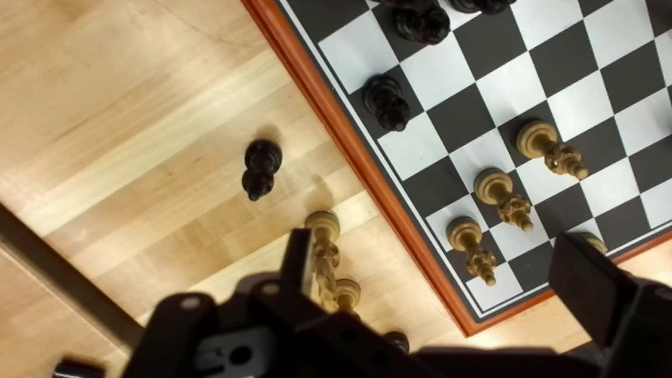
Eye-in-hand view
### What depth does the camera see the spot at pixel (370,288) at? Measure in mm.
It's 399 millimetres away.

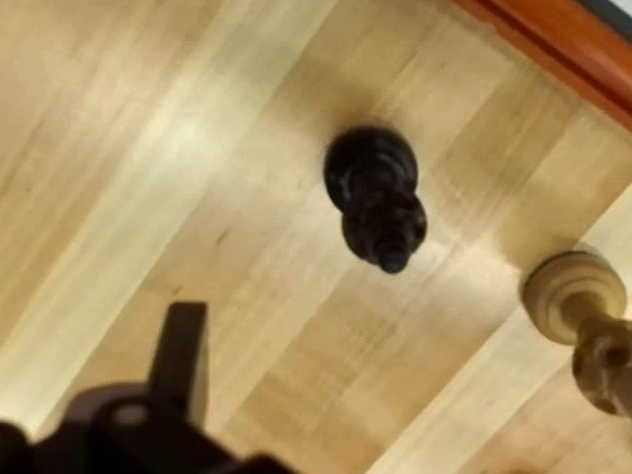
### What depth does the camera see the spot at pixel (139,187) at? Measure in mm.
It's 249 millimetres away.

